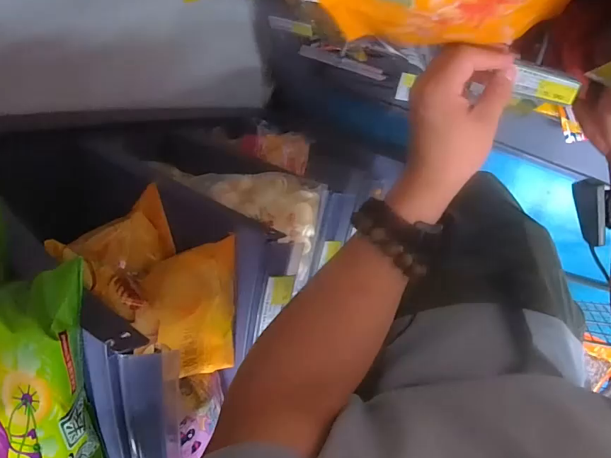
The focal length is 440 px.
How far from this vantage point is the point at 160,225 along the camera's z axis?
1.620 feet

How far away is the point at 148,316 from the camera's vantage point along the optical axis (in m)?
0.382

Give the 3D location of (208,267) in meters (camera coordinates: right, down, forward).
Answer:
(-0.099, 0.039, 0.432)

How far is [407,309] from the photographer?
54.5cm

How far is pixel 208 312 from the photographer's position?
17.38 inches

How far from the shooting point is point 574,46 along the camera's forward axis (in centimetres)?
29.8

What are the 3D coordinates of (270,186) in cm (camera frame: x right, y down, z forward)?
(-5.3, -6.1, 65.0)

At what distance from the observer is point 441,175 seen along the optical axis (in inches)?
14.23

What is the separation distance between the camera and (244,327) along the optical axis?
51.6 cm

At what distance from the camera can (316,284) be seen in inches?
15.65

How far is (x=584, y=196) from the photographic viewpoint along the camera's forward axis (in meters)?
0.372

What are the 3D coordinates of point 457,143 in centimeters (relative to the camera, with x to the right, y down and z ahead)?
(12.8, -7.3, 34.9)
